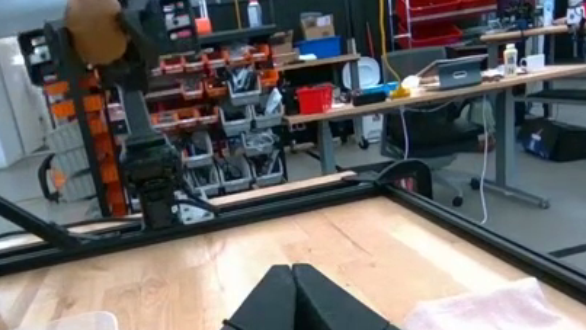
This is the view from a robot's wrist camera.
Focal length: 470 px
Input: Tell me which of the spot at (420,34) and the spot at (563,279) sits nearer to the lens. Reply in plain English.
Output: The spot at (563,279) is the nearer one.
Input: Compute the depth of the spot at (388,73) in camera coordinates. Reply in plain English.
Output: It's about 300cm away.
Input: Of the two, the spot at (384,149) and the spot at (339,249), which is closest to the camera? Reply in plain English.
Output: The spot at (339,249) is closer.
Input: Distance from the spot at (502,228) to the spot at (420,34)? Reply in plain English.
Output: Looks like 272cm.
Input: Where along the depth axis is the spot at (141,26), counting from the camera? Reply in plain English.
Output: The spot at (141,26) sits about 46cm away.
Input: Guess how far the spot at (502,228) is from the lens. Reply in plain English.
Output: 256cm from the camera.
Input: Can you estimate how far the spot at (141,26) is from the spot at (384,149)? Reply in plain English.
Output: roughly 275cm
